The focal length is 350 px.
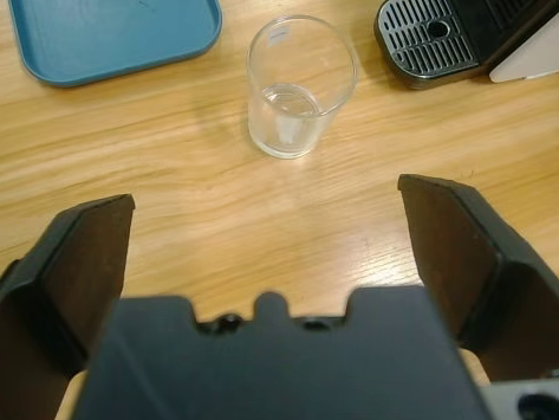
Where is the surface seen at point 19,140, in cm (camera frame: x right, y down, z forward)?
(-21.0, -5.7, 27.4)

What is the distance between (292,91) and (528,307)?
0.890ft

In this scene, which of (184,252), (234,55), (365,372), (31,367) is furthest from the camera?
(234,55)

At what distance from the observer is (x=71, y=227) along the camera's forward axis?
86mm

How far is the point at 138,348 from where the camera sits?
49 mm

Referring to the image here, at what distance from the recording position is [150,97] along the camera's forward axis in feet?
0.974

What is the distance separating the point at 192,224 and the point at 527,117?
0.322 metres

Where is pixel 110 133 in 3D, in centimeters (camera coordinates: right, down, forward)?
(-14.0, -6.4, 28.6)

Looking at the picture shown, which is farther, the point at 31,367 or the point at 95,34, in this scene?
the point at 95,34

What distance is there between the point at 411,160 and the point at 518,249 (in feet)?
0.835

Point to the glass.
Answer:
(299,88)

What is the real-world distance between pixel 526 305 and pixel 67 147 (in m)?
0.311

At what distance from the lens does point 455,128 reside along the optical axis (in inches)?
12.91

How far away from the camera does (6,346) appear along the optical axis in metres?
0.066

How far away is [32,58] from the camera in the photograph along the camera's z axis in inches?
11.24

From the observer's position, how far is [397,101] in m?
0.326

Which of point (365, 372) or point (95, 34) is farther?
point (95, 34)

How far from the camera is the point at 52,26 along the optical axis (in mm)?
297
